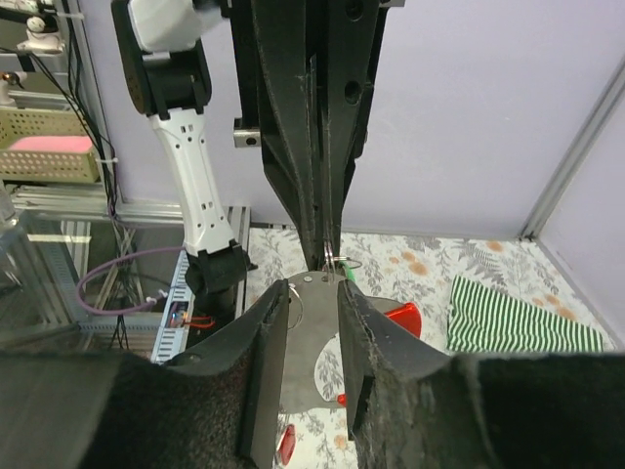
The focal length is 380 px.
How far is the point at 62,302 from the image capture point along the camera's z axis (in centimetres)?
63.9

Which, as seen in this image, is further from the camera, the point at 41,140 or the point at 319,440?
the point at 41,140

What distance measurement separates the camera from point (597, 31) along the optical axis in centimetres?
70.6

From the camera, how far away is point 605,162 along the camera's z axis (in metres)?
0.80

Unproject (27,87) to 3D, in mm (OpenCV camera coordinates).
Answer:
(-869, -457, 1139)

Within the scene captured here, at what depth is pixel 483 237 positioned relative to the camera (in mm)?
951

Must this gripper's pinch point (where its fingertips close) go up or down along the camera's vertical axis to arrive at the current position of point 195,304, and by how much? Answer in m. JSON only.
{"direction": "down", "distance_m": 0.090}

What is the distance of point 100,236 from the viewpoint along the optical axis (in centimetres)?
78.4

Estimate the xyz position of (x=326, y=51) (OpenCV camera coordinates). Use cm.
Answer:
(0.5, -8.0, 16.2)

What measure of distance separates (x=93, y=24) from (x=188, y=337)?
54.4 cm

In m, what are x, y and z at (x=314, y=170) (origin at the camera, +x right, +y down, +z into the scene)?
(0.000, -0.031, 0.176)

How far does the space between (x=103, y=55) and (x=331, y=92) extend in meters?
0.68

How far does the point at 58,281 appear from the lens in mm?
674

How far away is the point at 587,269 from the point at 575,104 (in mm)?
356

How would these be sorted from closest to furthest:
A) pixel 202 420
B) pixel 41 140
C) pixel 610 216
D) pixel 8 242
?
pixel 202 420, pixel 8 242, pixel 610 216, pixel 41 140

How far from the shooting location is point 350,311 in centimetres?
11.0

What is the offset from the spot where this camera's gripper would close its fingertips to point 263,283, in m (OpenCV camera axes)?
(-0.100, 0.067, 0.580)

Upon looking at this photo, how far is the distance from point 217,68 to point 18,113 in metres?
0.68

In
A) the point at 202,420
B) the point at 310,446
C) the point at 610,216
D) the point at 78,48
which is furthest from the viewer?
the point at 610,216

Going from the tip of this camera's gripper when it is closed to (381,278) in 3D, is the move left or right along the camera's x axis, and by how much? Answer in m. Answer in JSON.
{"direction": "right", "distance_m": 0.132}

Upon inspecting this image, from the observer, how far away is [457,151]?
0.85 m

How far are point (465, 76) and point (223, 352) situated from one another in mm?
808

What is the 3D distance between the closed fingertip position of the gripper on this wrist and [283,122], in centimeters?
7.5

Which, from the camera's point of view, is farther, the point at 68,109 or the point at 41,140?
the point at 68,109

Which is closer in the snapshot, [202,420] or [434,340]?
[202,420]

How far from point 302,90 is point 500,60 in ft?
2.37

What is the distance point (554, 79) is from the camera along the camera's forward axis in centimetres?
75.7
